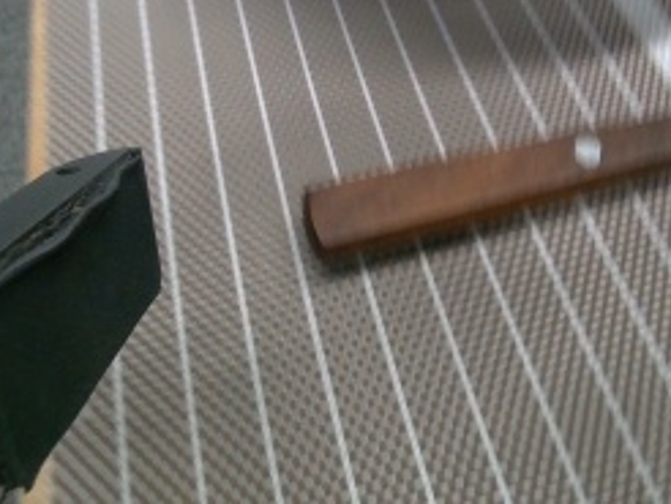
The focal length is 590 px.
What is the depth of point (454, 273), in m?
0.13
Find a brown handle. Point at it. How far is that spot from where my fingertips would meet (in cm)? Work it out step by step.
Where the fingertips would meet: pixel (462, 187), depth: about 11.2 cm
Brown handle: pixel (375, 211), depth: about 12.4 cm
Forward = object depth - fingertip depth = 12.4 - 11.2 = 1.2 cm
Right of the fingertips: about -1.7 cm
Down from the fingertips: about 0.5 cm
Distance = sqrt(forward^2 + right^2 + down^2) = sqrt(1.2^2 + (-1.7)^2 + 0.5^2) = 2.1 cm
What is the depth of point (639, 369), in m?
0.12
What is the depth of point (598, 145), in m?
0.14
